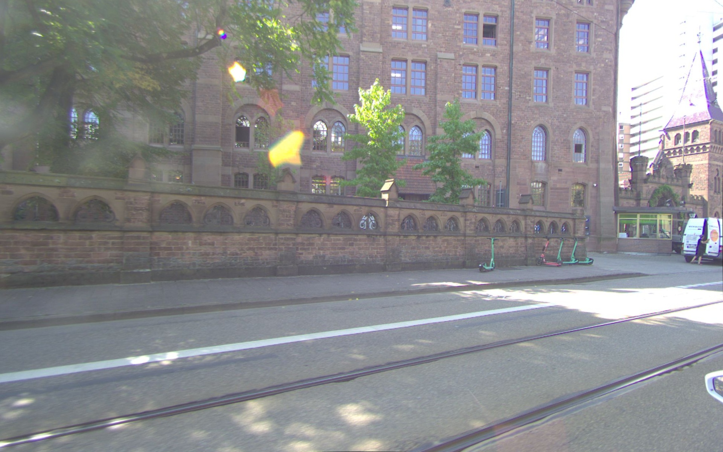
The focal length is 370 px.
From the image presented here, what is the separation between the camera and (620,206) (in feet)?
84.8

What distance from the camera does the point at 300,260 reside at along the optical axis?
34.2ft

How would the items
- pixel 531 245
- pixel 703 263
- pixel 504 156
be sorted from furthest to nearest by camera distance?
pixel 504 156 → pixel 703 263 → pixel 531 245

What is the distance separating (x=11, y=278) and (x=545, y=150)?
27.7m

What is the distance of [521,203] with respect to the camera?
51.1 feet

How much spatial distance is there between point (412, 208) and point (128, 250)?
8.18 meters

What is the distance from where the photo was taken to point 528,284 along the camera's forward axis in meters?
10.8

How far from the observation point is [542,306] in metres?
7.49

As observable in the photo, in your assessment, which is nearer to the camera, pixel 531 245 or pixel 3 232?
pixel 3 232

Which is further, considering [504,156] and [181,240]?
[504,156]

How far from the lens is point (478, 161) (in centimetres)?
2553

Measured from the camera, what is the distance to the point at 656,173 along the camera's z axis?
109ft

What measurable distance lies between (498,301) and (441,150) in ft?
28.5

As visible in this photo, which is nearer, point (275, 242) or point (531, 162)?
point (275, 242)

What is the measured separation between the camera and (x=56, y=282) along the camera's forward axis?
7.63m

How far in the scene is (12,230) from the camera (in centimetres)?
731

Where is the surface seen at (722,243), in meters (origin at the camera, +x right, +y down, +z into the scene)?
(20.59, 0.84, 21.29)

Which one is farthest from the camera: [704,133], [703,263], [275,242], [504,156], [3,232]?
[704,133]

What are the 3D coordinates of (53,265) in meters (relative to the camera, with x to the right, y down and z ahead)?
(-6.41, 0.73, 7.65)

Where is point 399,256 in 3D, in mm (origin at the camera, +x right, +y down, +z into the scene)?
(1171, 874, 12258)

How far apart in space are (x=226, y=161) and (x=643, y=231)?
30.8 meters

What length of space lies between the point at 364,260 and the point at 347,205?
1.72m

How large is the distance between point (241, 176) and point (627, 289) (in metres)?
21.0
